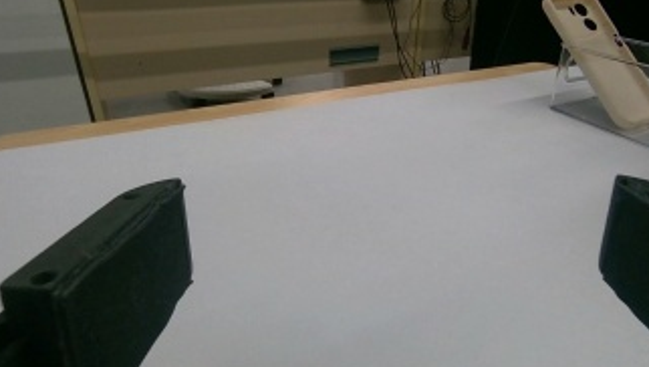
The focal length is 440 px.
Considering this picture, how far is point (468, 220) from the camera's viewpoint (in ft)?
0.951

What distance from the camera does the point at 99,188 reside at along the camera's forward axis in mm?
330

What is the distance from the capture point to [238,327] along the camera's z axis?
21.5 centimetres

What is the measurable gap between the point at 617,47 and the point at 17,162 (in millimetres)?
598

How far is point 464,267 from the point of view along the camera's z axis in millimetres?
249

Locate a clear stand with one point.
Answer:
(569, 77)

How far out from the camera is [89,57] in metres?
1.299

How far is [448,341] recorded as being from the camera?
204 mm

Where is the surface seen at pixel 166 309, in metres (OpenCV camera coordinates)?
(-0.030, 0.024, 0.085)

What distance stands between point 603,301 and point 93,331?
0.803ft

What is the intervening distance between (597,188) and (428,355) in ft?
0.725

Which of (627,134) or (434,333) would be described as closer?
(434,333)

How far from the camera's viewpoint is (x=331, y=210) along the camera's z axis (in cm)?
30.1

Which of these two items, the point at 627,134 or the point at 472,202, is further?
the point at 627,134

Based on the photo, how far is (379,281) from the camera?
240 mm

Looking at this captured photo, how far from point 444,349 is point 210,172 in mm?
225

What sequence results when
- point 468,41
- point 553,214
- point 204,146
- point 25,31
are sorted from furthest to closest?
point 468,41 > point 25,31 > point 204,146 > point 553,214

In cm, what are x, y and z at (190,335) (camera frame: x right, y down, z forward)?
(-6.2, 7.1, 21.1)
